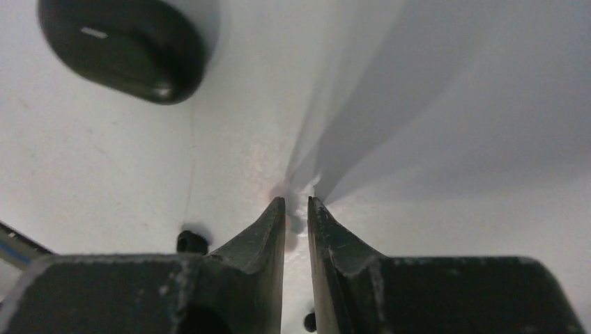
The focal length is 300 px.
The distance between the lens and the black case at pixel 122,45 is 10.2 centimeters.
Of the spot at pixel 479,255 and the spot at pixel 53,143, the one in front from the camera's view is the spot at pixel 479,255.
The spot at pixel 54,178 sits 23.2 centimeters from the camera.
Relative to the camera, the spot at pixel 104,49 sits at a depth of 10.5 centimeters.
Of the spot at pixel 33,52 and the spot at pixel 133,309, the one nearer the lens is the spot at pixel 133,309.
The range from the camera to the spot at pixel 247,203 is 16.8 centimeters.
